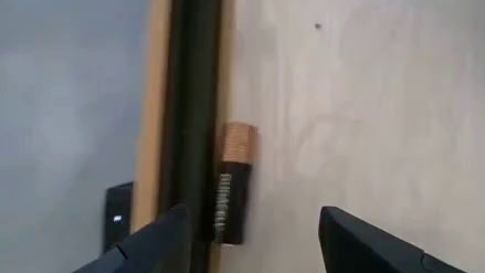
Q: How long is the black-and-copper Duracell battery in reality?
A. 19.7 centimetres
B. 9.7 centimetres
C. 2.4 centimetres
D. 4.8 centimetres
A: D
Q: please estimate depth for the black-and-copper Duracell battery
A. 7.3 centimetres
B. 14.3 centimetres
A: B
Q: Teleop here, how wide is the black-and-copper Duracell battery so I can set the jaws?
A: 1.3 centimetres
